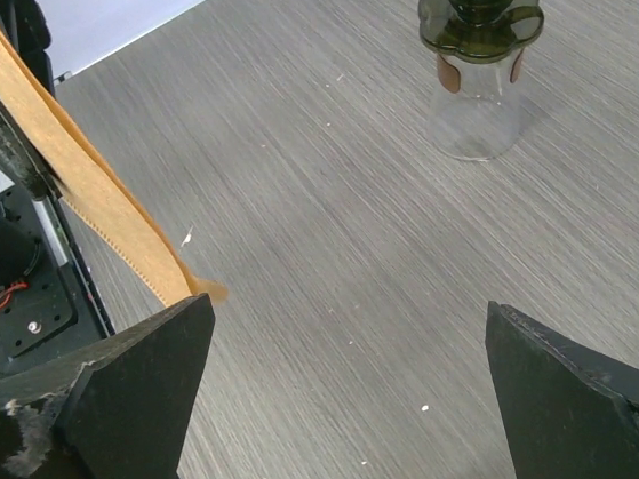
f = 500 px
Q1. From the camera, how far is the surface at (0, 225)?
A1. 47.1 cm

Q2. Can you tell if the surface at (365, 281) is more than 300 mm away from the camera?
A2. Yes

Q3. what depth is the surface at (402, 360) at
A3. 40.0 cm

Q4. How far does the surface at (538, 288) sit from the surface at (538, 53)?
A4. 27.5 cm

